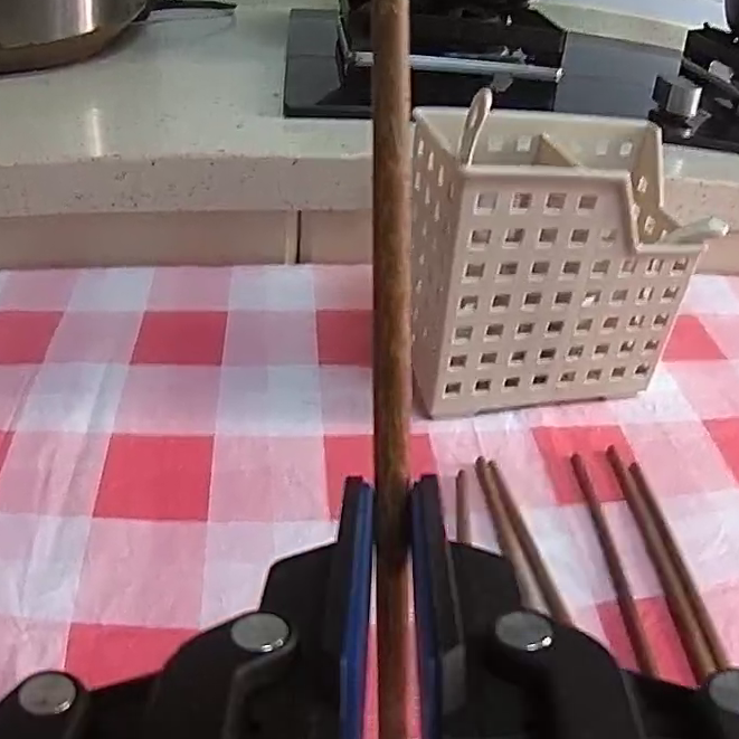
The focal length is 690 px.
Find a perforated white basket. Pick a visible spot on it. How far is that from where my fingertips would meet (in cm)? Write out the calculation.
Where the fingertips would meet: at (390, 510), depth ≈ 13.1 cm
Perforated white basket: at (552, 267), depth ≈ 32.6 cm
Ahead = object depth - fingertip depth = 32.6 - 13.1 = 19.5 cm
Right of the fingertips ≈ 7.8 cm
Down from the fingertips ≈ -6.5 cm
Distance = sqrt(ahead^2 + right^2 + down^2) = sqrt(19.5^2 + 7.8^2 + (-6.5)^2) = 22.0 cm
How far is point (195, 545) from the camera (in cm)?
29.1
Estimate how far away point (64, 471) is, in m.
0.315
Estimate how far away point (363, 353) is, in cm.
41.7
